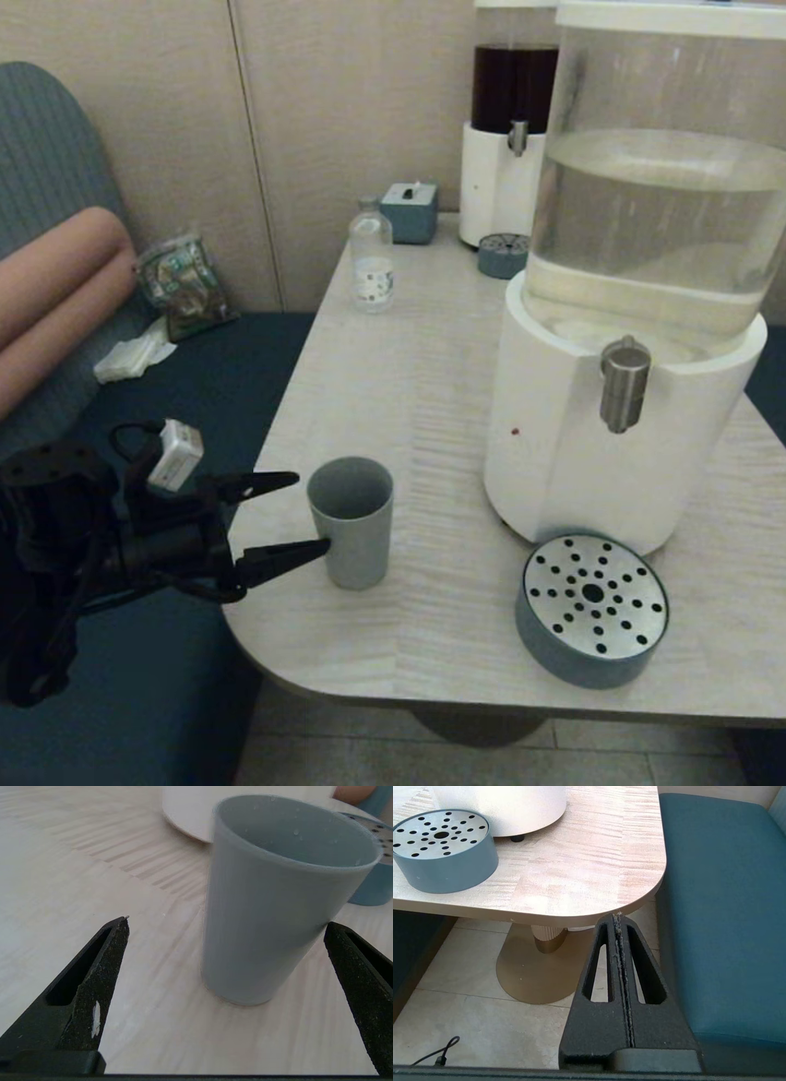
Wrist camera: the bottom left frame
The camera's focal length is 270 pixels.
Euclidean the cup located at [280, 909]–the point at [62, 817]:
37.0 cm.
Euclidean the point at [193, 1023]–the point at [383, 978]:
11.0 cm.
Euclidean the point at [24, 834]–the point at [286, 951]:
34.3 cm.
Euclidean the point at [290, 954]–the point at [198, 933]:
10.6 cm.
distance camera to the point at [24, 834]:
32.9 cm.
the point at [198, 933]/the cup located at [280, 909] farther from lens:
The point at [198, 933].
